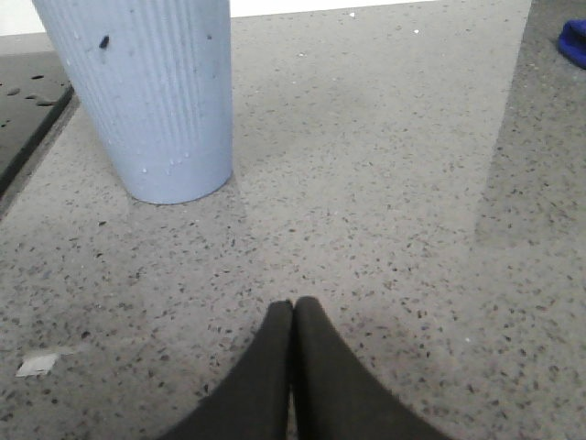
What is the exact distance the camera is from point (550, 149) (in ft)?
0.805

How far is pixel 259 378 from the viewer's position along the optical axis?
0.252ft

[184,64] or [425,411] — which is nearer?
[425,411]

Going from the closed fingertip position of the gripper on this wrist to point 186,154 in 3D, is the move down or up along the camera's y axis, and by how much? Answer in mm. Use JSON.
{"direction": "up", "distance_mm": 57}

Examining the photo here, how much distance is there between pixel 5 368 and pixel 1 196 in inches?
4.58

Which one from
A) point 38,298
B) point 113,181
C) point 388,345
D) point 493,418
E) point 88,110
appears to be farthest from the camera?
point 113,181

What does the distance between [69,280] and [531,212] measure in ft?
0.657

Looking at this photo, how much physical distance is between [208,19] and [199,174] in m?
0.070

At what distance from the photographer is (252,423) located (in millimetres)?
63

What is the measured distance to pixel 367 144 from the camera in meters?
0.260

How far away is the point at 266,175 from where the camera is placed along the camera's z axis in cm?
23.8

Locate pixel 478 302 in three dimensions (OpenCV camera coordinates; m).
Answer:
(0.066, 0.033, 0.163)

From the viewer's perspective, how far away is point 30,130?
0.280 metres

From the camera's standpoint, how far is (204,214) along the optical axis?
21.3cm

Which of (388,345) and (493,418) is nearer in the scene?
(493,418)

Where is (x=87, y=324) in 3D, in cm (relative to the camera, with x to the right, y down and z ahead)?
(-7.6, 4.1, 16.3)

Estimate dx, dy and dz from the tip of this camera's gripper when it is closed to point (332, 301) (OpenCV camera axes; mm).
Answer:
(13, 2, 49)

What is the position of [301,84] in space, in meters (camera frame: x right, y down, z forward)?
(0.004, -0.095, 0.338)

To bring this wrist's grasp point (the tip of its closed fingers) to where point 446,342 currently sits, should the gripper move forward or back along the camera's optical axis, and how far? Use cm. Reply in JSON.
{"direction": "forward", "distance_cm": 3.3}

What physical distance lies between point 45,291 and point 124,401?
6.6 centimetres

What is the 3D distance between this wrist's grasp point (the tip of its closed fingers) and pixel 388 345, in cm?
4.7

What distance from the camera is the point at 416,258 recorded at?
0.183 meters

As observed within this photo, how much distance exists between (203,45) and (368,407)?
15.2 cm

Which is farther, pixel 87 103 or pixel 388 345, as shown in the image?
pixel 87 103

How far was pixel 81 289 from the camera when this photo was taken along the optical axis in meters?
0.177

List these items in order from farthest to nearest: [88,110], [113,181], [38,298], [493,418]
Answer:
[113,181], [88,110], [38,298], [493,418]

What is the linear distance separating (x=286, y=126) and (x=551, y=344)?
7.42 inches
